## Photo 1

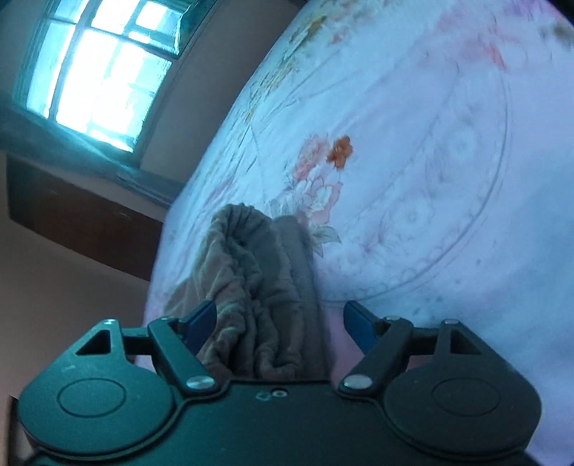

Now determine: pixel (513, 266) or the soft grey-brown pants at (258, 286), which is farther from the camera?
Given pixel (513, 266) and the soft grey-brown pants at (258, 286), the farther one from the lens is the soft grey-brown pants at (258, 286).

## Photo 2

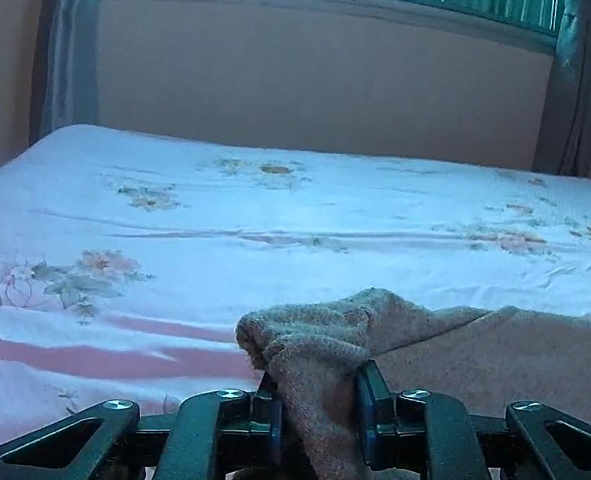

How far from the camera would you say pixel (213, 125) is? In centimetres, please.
The z-distance from the camera to pixel (213, 125) is 143.2 cm.

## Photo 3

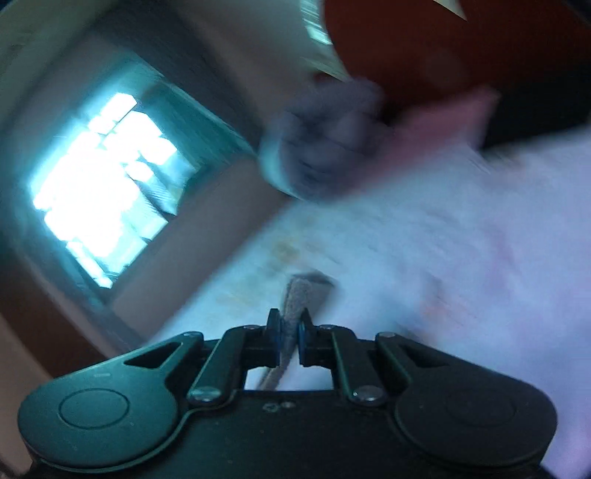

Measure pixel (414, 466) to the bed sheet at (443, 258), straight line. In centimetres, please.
The 3D distance between pixel (414, 466) and the bed sheet at (443, 258) comes to 31.1 cm.

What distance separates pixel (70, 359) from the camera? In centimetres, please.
The depth of pixel (70, 359) is 164.9 cm.

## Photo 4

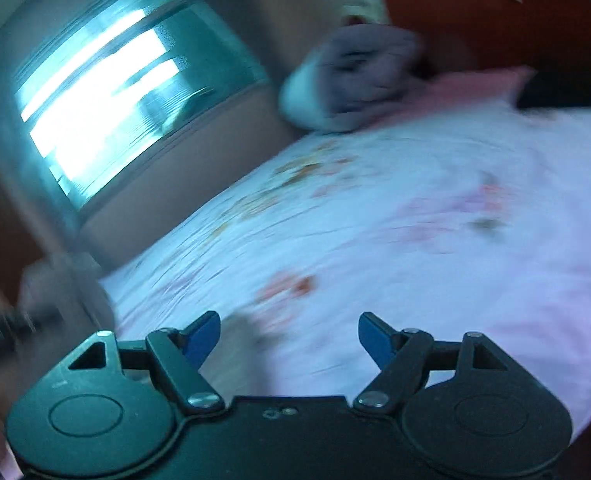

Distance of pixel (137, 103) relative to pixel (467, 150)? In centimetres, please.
Going straight from pixel (467, 150) to pixel (137, 103) covers 192.9 cm.

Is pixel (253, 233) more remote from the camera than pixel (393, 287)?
yes

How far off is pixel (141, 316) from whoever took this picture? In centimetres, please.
The depth of pixel (141, 316) is 58.6 cm.

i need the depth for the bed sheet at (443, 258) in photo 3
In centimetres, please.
The estimated depth of the bed sheet at (443, 258) in photo 3 from the camera is 29.8 cm.

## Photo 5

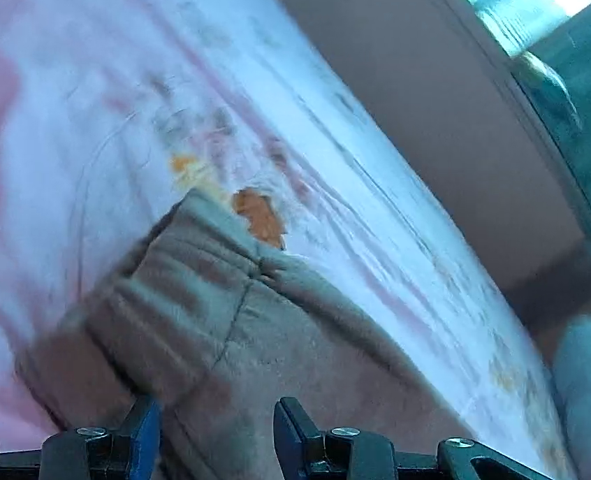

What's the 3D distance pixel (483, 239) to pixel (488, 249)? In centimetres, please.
Taking depth into account, pixel (483, 239) and pixel (488, 249) are 4.8 cm apart.

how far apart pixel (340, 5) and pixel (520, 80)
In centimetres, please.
The 3D distance between pixel (340, 5) and pixel (520, 80) comes to 68.7 cm.

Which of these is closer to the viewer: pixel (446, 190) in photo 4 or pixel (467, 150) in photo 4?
Out of pixel (446, 190) in photo 4 and pixel (467, 150) in photo 4, closest to the camera is pixel (446, 190) in photo 4.

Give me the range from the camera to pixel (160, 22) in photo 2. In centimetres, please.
From where the picture was taken, pixel (160, 22) in photo 2 is about 132.1 cm away.

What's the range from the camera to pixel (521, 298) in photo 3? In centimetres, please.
Pixel (521, 298) in photo 3 sits 18.0 cm from the camera.

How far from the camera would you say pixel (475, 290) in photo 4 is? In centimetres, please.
Pixel (475, 290) in photo 4 lies at roughly 20.9 cm from the camera.

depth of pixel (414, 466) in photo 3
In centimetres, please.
Pixel (414, 466) in photo 3 appears at a camera distance of 3.4 cm.

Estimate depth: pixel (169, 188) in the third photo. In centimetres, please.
The z-distance from the camera to pixel (169, 188) in the third photo is 177.6 cm.

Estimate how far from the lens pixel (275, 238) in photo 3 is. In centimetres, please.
The camera is separated from pixel (275, 238) in photo 3 by 98.0 cm.

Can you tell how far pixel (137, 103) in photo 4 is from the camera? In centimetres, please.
Seen from the camera, pixel (137, 103) in photo 4 lies at a depth of 156.8 cm.

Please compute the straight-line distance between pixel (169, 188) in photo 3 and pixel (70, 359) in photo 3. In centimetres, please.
Taking depth into account, pixel (169, 188) in photo 3 and pixel (70, 359) in photo 3 are 172.3 cm apart.

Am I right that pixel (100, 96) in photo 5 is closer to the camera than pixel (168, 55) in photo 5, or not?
yes

